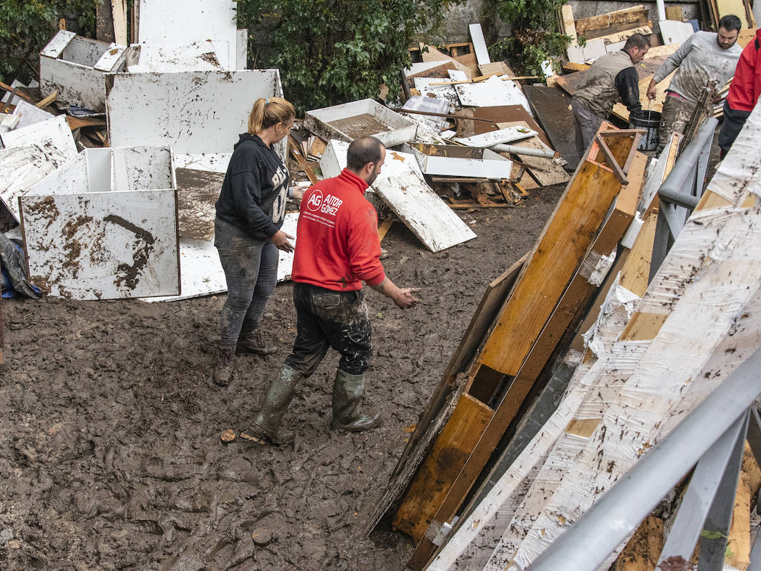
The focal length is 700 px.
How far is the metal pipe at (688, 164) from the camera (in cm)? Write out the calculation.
Edges: (716, 119), (663, 199)
Physical span ≈ 33.0 cm
Apparent span = √((716 - 663)² + (199 - 119)²) = 96 px
Depth = focal length × physical span / apparent span = 700 × 33.0 / 96 = 240.6 cm
